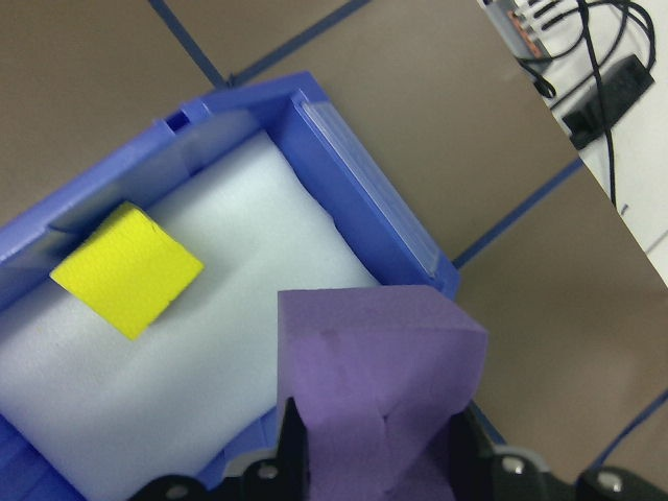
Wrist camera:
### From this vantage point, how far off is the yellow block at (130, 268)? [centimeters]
27.7 centimeters

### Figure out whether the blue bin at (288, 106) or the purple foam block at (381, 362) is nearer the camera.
the purple foam block

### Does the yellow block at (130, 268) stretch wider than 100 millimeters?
no

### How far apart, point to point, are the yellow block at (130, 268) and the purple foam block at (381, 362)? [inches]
7.8 inches

